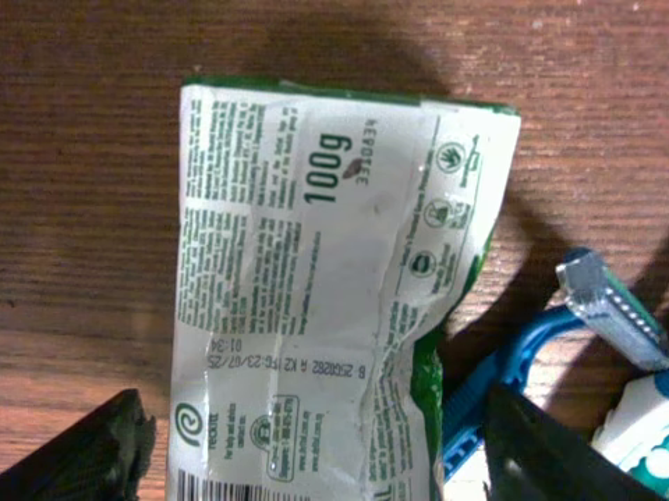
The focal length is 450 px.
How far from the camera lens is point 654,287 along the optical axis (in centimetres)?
11.2

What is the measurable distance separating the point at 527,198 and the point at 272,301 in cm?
6.5

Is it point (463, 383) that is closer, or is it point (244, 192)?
point (244, 192)

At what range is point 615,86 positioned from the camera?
10.2 cm

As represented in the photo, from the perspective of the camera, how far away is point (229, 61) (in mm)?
94

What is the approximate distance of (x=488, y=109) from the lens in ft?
0.239

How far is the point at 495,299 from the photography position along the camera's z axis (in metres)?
0.109

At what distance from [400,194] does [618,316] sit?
51 millimetres

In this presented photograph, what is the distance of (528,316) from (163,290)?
3.41 inches

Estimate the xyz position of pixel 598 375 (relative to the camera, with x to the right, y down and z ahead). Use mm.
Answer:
(64, 31, 116)

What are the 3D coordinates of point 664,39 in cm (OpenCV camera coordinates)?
(6.9, -4.4, 10.1)

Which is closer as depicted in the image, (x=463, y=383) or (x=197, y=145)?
(x=197, y=145)

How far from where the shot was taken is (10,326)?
0.103 meters

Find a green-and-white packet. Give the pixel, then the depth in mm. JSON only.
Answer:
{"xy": [326, 279], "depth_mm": 75}

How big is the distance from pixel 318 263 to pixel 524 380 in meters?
0.064

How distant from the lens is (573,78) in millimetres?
100

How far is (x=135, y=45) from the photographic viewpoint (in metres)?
0.092

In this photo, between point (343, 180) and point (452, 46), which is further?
point (452, 46)
